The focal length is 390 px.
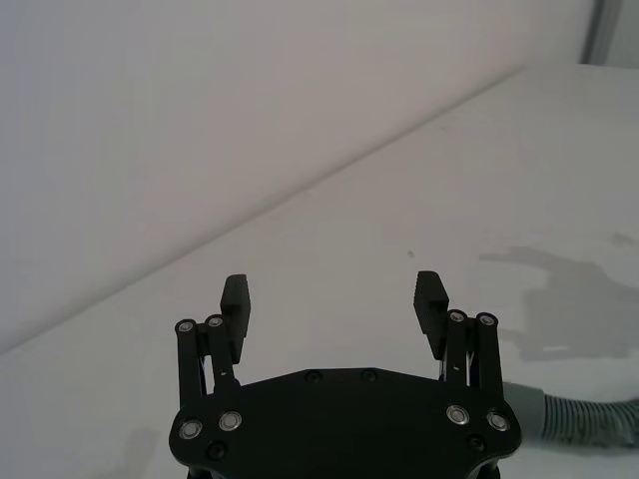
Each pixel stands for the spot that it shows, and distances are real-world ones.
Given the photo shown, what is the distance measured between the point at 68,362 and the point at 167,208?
0.20 meters

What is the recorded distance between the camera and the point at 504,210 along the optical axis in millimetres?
464

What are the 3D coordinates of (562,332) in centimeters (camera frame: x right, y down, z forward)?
(19.3, 7.3, 30.9)

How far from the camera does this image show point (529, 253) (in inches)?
15.42

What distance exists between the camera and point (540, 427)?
241 mm

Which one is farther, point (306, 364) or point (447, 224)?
point (447, 224)

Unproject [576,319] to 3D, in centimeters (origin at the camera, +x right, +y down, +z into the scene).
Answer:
(21.0, 6.4, 31.6)

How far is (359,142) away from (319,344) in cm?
38.1

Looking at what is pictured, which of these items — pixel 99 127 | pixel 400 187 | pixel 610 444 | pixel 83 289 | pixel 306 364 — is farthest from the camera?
pixel 400 187

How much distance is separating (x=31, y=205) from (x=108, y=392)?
8.05 inches

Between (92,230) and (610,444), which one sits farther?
(92,230)

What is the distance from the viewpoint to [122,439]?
316 mm

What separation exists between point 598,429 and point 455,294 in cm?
15.7

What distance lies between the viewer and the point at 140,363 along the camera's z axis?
1.248 ft

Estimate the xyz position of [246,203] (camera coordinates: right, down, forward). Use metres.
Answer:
(-0.101, -0.053, 0.548)

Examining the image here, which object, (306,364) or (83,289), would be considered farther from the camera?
(83,289)

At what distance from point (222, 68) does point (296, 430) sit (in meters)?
0.43

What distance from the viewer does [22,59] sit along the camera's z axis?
0.34 m

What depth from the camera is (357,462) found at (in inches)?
3.89

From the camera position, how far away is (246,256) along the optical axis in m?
0.49

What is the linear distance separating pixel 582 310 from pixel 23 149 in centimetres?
52.2

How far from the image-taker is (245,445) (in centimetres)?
10.2

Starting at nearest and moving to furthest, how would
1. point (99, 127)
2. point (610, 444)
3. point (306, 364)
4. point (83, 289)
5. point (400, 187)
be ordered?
point (610, 444) → point (306, 364) → point (99, 127) → point (83, 289) → point (400, 187)
